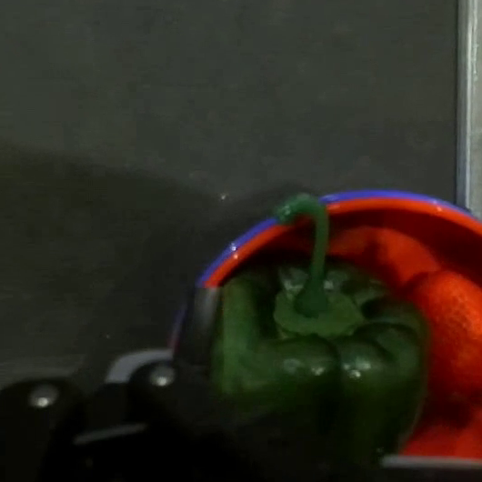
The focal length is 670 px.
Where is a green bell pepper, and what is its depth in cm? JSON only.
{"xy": [320, 346], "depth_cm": 19.4}
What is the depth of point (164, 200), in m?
0.258
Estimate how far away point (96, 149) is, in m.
0.248
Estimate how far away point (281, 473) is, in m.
0.085
